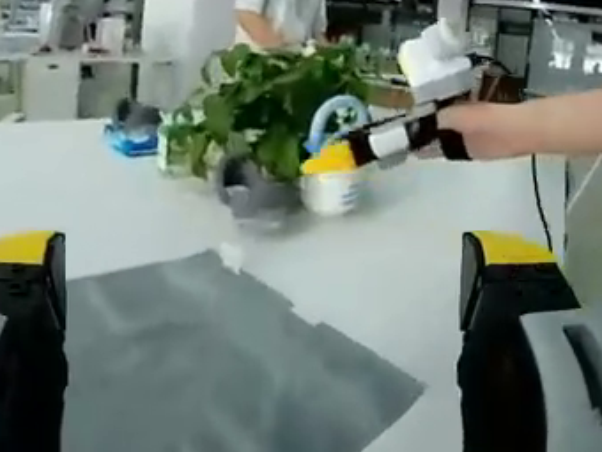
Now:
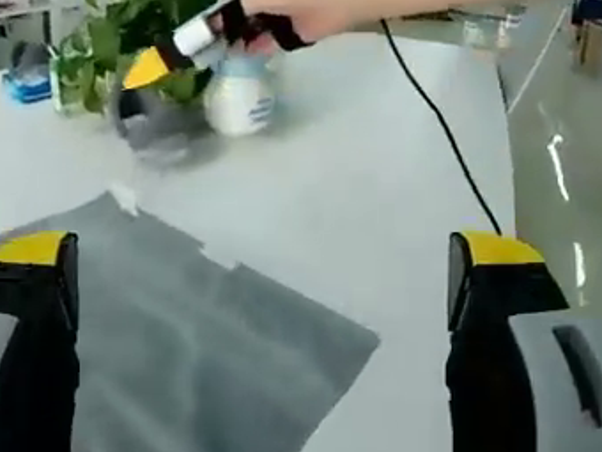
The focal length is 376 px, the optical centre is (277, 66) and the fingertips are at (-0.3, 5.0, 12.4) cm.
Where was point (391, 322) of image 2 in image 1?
[436, 377]
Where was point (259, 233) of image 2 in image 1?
[340, 298]
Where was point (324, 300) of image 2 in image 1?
[387, 355]
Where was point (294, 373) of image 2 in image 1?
[354, 406]
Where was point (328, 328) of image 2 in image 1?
[386, 376]
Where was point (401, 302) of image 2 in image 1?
[447, 362]
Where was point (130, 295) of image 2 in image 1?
[228, 335]
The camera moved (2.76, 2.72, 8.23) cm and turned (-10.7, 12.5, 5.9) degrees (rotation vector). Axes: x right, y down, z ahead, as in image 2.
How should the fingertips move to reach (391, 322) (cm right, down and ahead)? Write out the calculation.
In image 1: (436, 377)
Lens distortion: too large to triangulate
Depth by eye ≈ 23.9 cm
Right of the camera ≈ 9.1 cm
Down from the camera ≈ 20.5 cm
Offset = (right, down, depth) - fingertips = (9.1, 20.5, 23.9) - (-0.3, 5.0, 12.4) = (9.4, 15.5, 11.5) cm
Between the fingers? no
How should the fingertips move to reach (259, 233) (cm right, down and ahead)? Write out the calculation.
In image 1: (340, 298)
Lens distortion: too large to triangulate
Depth by eye ≈ 35.7 cm
Right of the camera ≈ -1.8 cm
Down from the camera ≈ 17.0 cm
Offset = (right, down, depth) - fingertips = (-1.8, 17.0, 35.7) - (-0.3, 5.0, 12.4) = (-1.5, 12.0, 23.3) cm
Between the fingers? no
